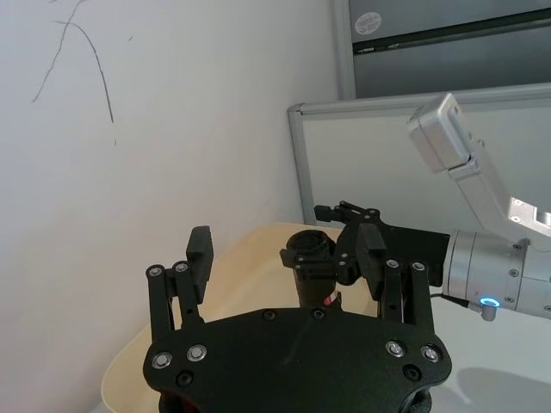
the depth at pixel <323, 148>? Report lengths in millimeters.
approximately 760 mm
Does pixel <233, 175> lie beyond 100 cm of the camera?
no
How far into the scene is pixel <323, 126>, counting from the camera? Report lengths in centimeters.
approximately 74 cm
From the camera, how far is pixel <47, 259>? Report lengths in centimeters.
approximately 37 cm
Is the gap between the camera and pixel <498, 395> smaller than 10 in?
no
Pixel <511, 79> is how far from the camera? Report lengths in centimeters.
approximately 76 cm
